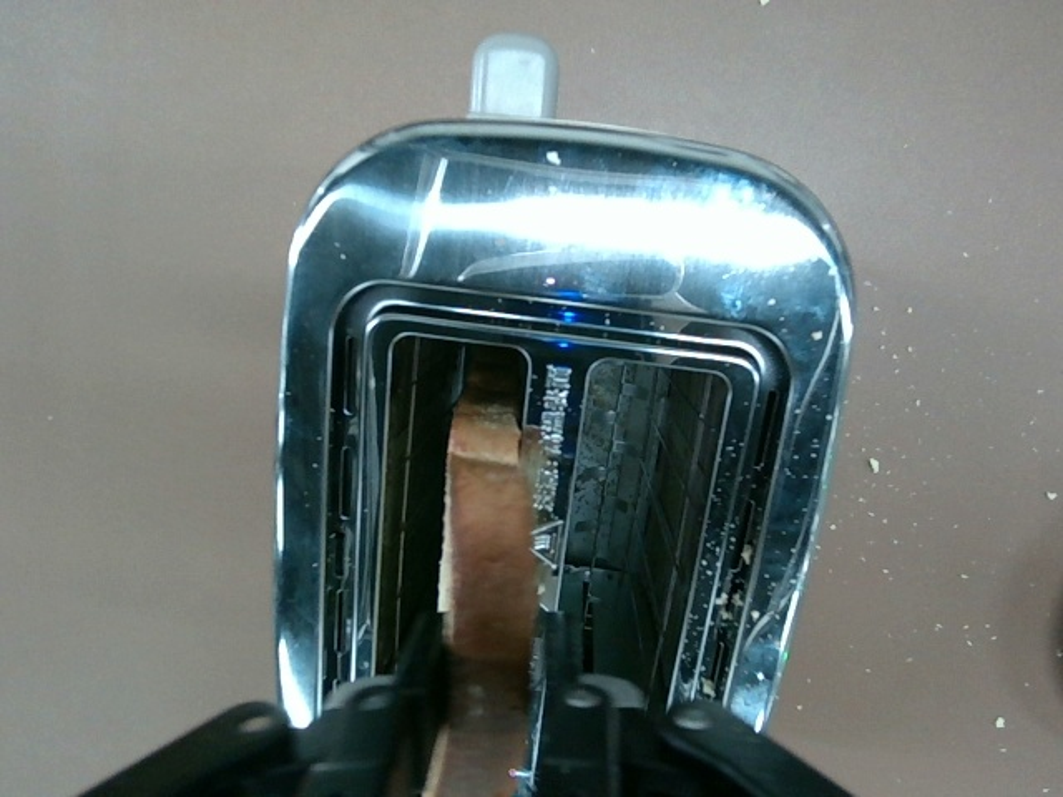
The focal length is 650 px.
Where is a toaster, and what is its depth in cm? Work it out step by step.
Pixel: (658, 281)
Edge pixels: (280, 416), (834, 438)
Span in pixels = √((834 − 280)² + (438 − 416)²) = 554 px
Real span ≈ 14.7 cm
Distance from the camera = focal length × real span ÷ span in pixels = 650 × 14.7 ÷ 554 = 17.2 cm
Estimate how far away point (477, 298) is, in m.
0.161
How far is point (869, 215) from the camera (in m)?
0.321
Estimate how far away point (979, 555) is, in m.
0.360
